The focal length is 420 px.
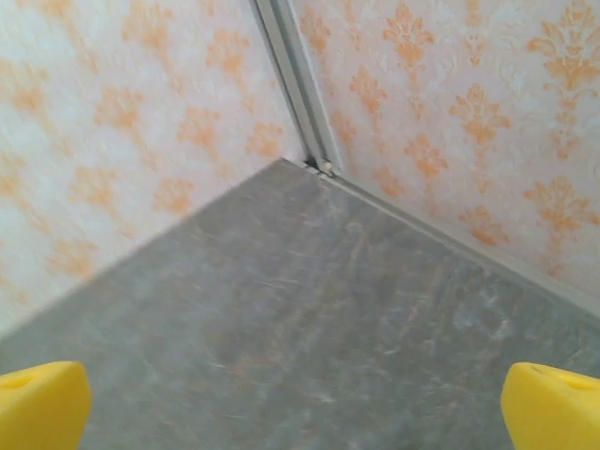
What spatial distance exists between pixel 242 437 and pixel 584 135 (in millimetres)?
308

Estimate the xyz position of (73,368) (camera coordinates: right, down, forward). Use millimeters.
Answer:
(-49, 31, 88)

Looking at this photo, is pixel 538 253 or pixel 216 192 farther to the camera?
pixel 216 192

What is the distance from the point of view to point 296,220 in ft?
1.55

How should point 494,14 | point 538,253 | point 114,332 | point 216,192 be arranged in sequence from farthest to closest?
point 216,192 → point 114,332 → point 538,253 → point 494,14

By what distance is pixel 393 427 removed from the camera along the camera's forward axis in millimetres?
270

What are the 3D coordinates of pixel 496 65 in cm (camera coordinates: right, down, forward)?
(13.8, -11.2, 29.2)

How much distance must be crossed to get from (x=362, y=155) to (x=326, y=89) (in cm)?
9.4

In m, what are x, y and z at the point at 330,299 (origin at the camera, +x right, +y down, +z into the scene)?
(0.027, 0.066, 0.369)

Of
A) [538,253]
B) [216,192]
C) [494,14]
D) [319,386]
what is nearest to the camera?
[494,14]

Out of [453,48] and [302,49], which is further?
[302,49]

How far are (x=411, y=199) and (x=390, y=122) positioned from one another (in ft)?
0.33

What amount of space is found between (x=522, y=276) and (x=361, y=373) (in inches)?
5.98

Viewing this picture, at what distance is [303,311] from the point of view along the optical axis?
1.205 feet

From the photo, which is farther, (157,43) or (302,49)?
(302,49)

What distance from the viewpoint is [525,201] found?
34.2cm

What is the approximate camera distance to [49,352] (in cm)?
43.2

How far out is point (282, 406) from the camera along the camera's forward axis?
305 mm

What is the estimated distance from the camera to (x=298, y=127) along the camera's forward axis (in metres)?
0.58

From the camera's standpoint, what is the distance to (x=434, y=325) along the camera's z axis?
317 mm

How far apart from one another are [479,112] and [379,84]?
0.12 m

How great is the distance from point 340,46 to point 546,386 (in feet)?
1.38

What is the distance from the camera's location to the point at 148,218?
0.53 meters
